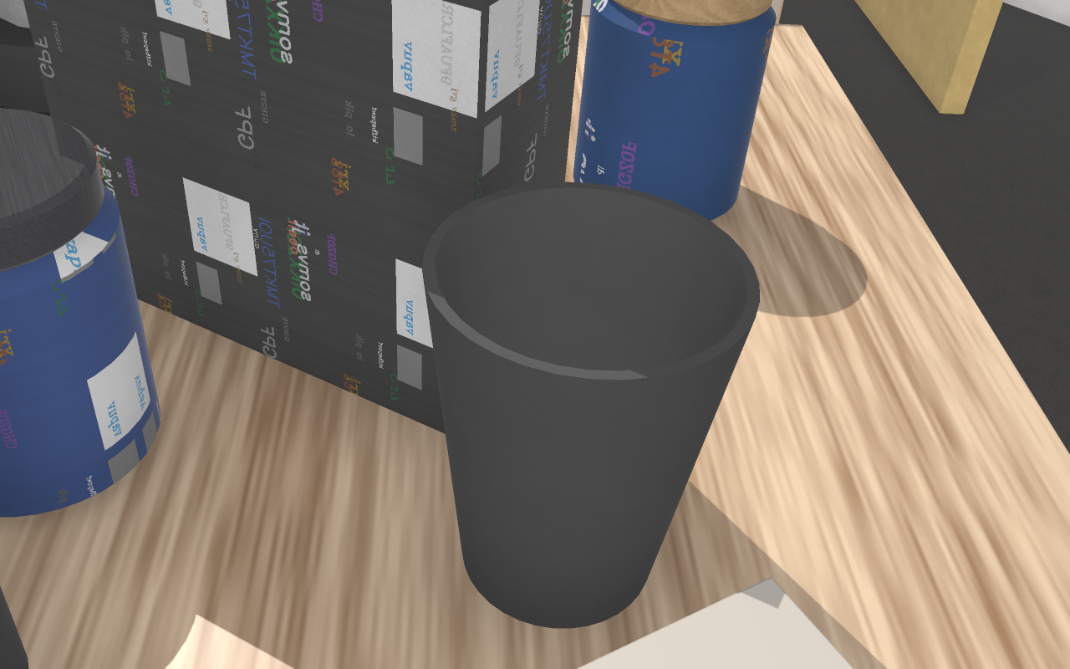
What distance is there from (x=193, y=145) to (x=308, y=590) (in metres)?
0.147

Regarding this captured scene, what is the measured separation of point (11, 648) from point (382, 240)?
0.489 feet

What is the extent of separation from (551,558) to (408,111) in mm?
127

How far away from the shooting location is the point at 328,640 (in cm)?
29.6

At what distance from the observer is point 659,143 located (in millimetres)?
440

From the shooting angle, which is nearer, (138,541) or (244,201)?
(138,541)

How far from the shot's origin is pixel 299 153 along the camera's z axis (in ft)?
1.060

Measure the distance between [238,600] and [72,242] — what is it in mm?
109

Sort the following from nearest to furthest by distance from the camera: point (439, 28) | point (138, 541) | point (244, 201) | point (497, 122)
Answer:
point (439, 28)
point (497, 122)
point (138, 541)
point (244, 201)

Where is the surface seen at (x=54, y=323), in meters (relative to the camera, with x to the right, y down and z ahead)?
(-0.128, -0.003, 0.283)

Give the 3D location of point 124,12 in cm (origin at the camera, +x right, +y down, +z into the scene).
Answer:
(-12.6, -9.9, 32.7)

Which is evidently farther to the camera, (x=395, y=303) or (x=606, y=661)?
(x=395, y=303)

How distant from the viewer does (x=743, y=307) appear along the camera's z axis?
0.258m

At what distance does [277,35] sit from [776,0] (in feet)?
1.737

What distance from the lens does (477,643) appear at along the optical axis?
298 millimetres

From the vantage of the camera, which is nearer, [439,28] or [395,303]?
[439,28]

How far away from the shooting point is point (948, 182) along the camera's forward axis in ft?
7.925

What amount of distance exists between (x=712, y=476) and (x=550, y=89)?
0.451 ft

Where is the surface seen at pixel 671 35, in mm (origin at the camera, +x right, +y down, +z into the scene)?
(53, -116, 413)

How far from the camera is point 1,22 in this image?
512 mm

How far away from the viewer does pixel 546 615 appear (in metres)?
0.299

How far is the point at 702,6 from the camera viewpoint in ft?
1.333

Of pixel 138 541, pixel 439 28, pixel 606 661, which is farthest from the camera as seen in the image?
pixel 138 541
